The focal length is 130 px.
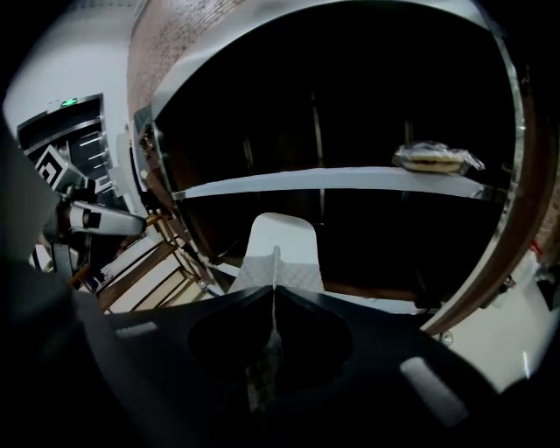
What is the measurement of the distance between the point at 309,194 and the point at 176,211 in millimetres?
557

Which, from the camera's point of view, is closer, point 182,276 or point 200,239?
point 200,239

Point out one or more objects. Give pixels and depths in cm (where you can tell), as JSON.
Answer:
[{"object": "wrapped packet", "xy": [433, 158]}, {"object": "shelf", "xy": [306, 181], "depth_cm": 18.0}, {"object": "slipper", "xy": [282, 241]}]

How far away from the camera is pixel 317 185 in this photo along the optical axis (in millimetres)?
175

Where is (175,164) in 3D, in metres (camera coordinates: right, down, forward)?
(-0.320, -0.181, 0.334)

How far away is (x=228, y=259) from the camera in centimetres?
49.2

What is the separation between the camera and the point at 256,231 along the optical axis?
0.213 metres

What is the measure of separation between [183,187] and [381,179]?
49.8 cm

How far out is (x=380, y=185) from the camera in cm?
13.7

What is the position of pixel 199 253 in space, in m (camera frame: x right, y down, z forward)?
(-0.286, 0.112, 0.440)

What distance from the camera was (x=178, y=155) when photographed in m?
0.339

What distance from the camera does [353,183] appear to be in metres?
0.152

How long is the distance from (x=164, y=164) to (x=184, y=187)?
96 millimetres

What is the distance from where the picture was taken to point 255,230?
215 mm

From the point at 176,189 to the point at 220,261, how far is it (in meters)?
0.307

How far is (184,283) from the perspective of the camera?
0.964 metres

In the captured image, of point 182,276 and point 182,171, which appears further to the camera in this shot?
point 182,276
